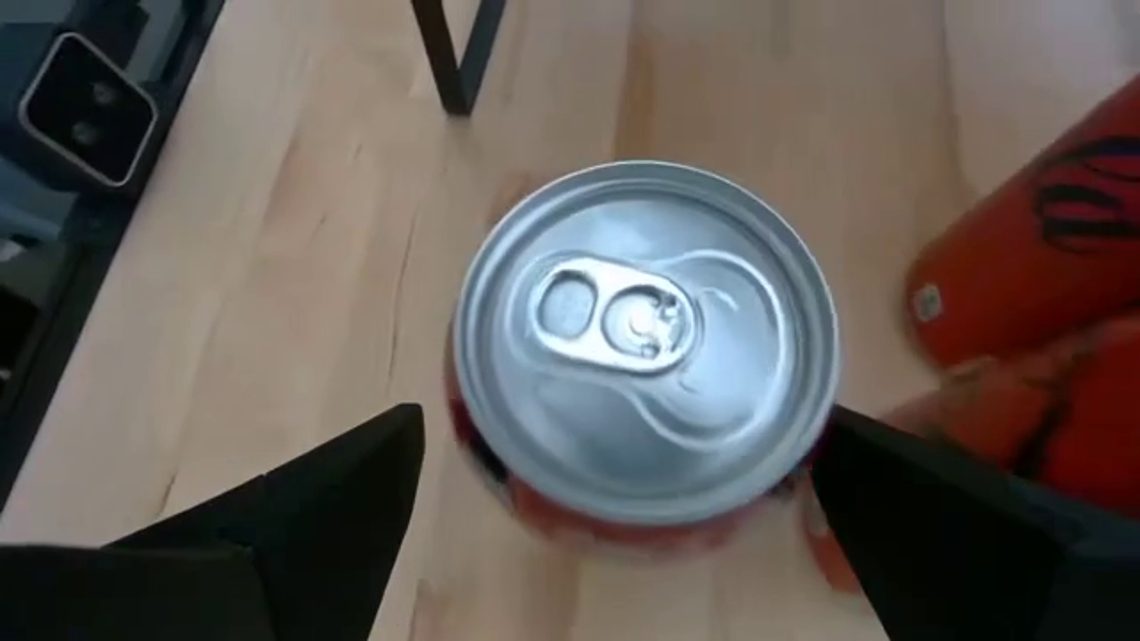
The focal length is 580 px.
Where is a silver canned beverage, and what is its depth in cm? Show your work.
Location: (643, 349)
Edge pixels: (452, 322), (834, 391)
Apparent span = sqrt((834 - 452)^2 + (391 - 322)^2) = 388 px
Actual span ≈ 5.8 cm
Depth = focal length * actual span / apparent span = 580 * 5.8 / 388 = 8.7 cm
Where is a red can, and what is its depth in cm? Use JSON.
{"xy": [1026, 273], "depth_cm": 15.6}
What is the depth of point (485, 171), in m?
0.238
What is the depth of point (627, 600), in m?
0.182
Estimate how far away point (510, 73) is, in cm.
25.5
